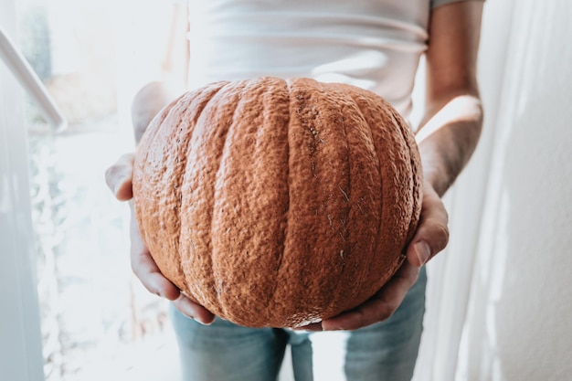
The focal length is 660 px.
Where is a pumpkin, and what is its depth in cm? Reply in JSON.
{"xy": [278, 197], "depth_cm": 67.9}
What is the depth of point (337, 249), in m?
0.686
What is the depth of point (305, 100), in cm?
72.5
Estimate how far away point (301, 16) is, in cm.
97.5
